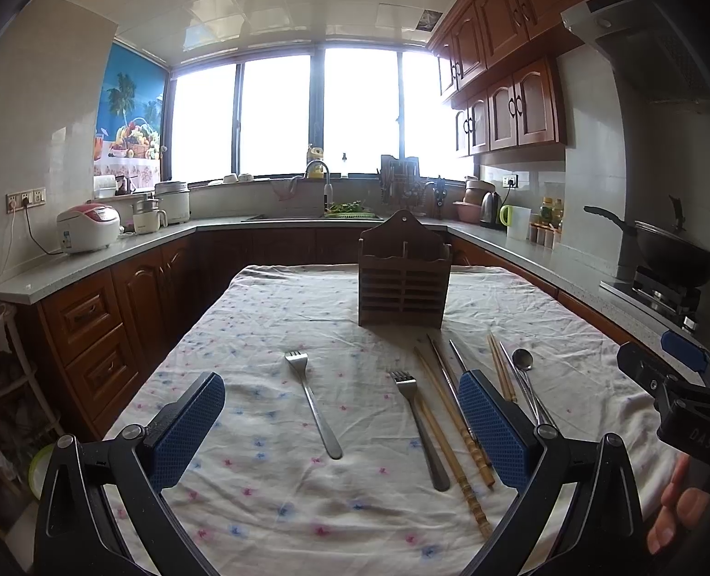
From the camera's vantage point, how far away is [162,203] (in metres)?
1.503

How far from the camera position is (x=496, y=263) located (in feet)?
3.178

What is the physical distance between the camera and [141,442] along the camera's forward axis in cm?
5.3

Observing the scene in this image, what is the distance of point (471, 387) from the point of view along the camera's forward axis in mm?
98

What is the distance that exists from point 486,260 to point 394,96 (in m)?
1.677

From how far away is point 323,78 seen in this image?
5.945 ft

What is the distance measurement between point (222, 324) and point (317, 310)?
0.571 feet

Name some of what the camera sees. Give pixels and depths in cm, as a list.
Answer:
- lone steel fork (313, 403): 28.3 cm

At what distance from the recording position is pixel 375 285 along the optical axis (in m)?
0.444

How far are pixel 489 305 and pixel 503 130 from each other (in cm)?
121.5

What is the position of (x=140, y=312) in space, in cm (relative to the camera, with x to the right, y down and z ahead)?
(-91.8, 10.3, 95.4)

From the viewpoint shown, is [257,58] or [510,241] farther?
[257,58]

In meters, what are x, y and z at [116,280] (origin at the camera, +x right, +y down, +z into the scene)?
(-0.904, -0.032, 0.792)

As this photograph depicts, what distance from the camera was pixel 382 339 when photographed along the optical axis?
0.421 meters

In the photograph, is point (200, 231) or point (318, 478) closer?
point (318, 478)

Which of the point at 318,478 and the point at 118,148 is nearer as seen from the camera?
the point at 318,478

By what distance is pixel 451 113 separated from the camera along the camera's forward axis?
1820mm

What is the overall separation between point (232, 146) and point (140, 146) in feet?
2.569
